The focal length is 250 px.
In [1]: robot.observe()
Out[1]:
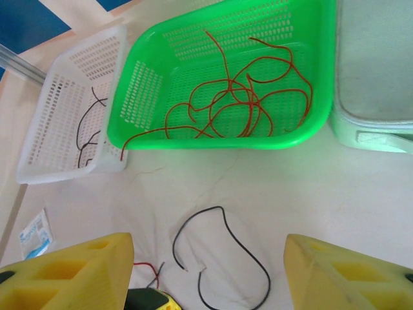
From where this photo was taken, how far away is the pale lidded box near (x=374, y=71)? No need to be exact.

279 millimeters

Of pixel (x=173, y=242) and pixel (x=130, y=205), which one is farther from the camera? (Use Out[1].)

Pixel (x=130, y=205)

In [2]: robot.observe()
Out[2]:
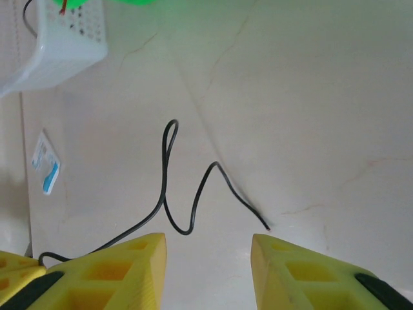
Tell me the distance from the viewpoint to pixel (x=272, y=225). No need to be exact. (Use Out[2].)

232 millimeters

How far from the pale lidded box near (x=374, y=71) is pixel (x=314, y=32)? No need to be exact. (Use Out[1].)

137 millimeters

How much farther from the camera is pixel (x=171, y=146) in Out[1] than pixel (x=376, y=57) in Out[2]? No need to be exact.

194 millimeters

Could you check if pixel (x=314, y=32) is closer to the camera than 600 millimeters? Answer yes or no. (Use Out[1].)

Yes

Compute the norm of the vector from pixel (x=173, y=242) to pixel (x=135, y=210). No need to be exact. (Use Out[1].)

110 millimeters

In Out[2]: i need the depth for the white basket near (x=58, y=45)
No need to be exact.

288 millimeters

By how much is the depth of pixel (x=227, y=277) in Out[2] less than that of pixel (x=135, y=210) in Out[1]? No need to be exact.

221 millimeters

